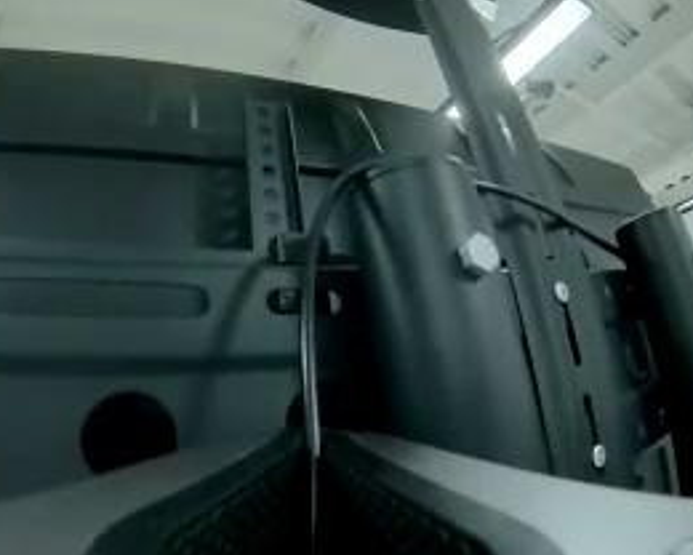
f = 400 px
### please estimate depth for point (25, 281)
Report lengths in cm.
10.9 centimeters

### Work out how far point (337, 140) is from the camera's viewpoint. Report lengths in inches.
12.4 inches

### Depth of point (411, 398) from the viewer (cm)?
12.2 centimeters

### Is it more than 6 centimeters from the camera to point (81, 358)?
yes

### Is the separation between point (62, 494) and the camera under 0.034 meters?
no

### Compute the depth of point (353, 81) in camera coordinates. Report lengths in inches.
68.5 inches

